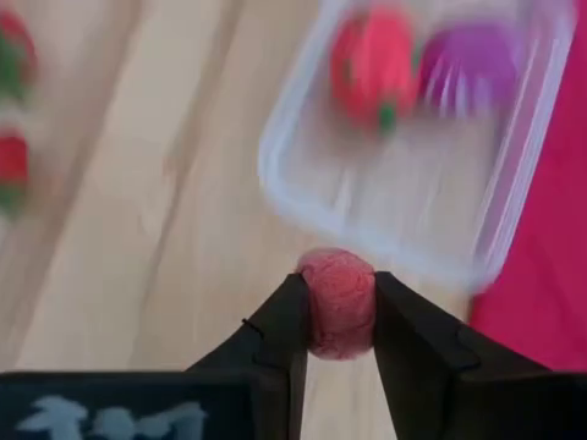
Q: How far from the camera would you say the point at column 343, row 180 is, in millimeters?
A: 224 mm
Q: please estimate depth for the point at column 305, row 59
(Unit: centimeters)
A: 23.0 cm
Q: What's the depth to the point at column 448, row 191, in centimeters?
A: 23.6 cm
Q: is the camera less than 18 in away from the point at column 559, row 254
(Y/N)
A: Y
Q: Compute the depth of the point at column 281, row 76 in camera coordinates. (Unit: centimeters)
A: 22.6 cm
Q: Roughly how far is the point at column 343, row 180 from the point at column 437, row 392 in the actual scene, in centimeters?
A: 16.9 cm
